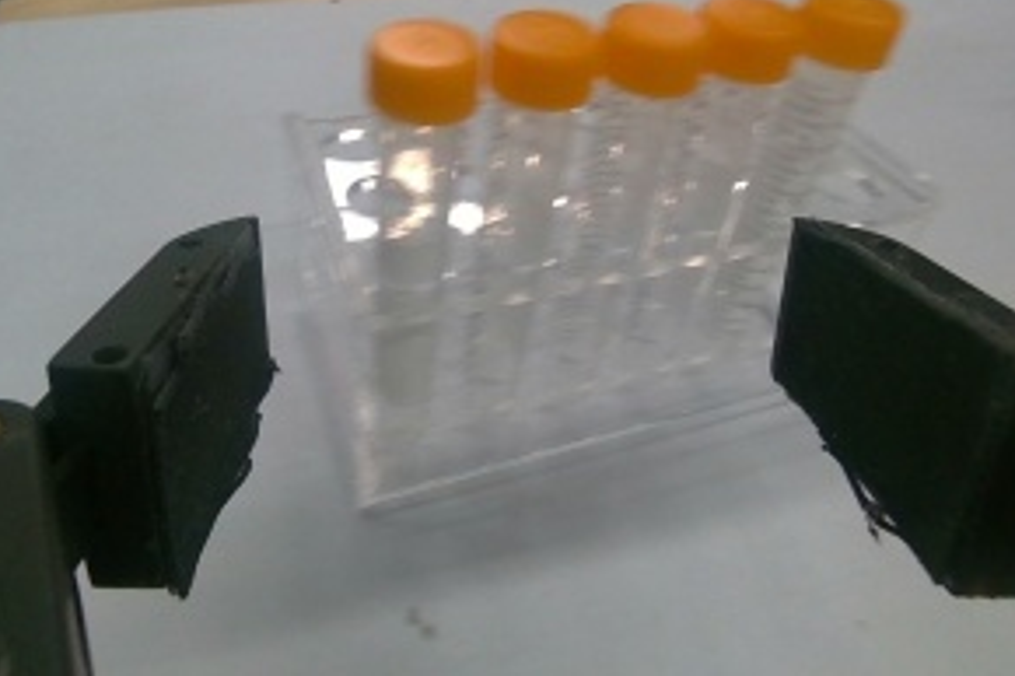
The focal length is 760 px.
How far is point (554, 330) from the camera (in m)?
0.186
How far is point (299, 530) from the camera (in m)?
0.192
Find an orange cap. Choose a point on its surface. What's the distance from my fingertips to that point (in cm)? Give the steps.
Where the fingertips would meet: at (511, 269), depth: about 11.2 cm
Orange cap: at (421, 54), depth: about 13.0 cm
Ahead = object depth - fingertip depth = 13.0 - 11.2 = 1.8 cm
Right of the fingertips: about -1.4 cm
Down from the fingertips: about -3.6 cm
Distance = sqrt(ahead^2 + right^2 + down^2) = sqrt(1.8^2 + (-1.4)^2 + (-3.6)^2) = 4.3 cm
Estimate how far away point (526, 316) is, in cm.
17.7
